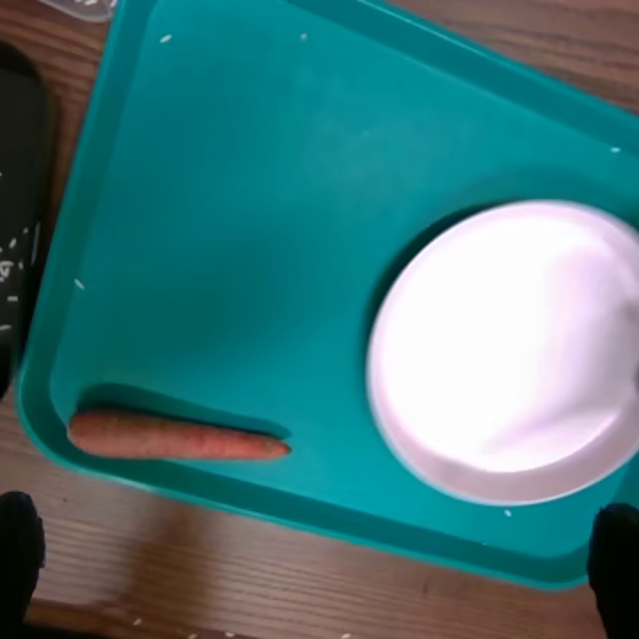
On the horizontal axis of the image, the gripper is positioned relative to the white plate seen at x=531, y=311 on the left.
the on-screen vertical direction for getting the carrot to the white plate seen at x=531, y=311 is up
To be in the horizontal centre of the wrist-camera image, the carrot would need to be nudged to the right.
